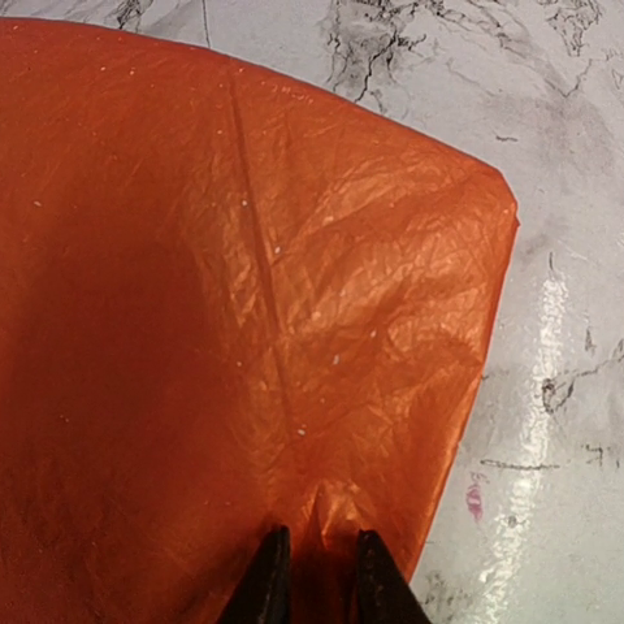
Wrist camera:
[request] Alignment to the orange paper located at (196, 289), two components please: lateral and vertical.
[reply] left: 3.3cm, then up: 4.8cm
